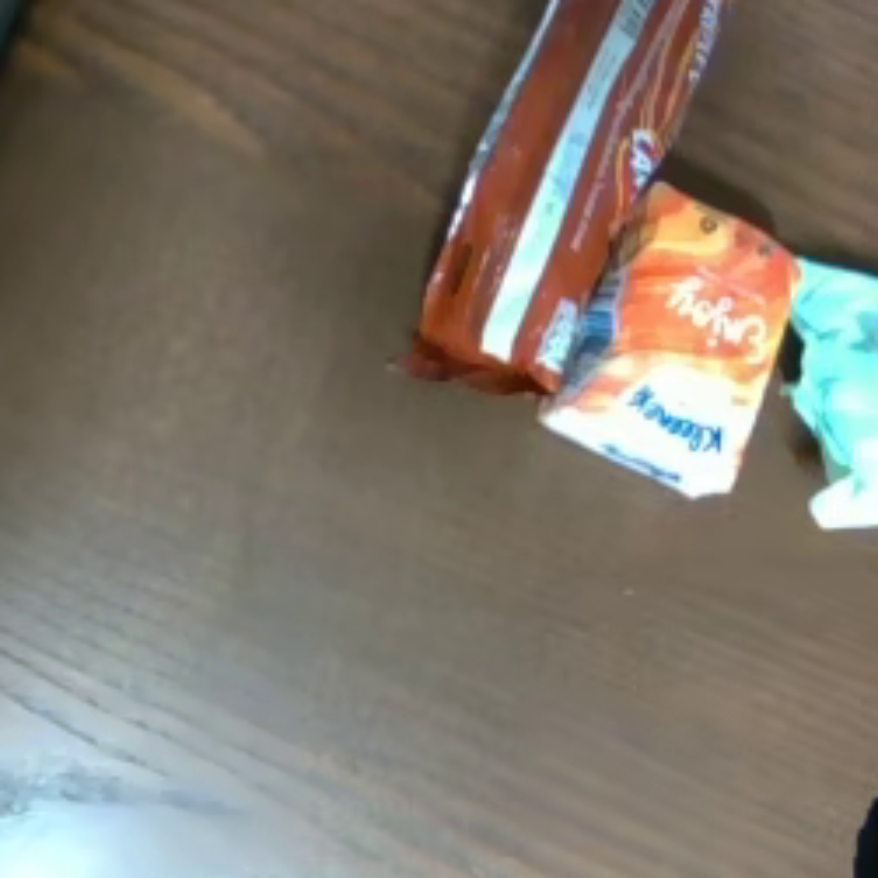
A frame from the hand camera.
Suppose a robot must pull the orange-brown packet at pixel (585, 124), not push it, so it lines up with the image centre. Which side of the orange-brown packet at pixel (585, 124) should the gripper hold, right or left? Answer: left
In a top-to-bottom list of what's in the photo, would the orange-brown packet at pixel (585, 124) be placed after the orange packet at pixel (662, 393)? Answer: no
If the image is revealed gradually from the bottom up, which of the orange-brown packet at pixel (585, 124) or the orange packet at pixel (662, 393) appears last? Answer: the orange-brown packet
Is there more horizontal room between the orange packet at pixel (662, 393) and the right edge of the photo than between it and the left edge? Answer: no
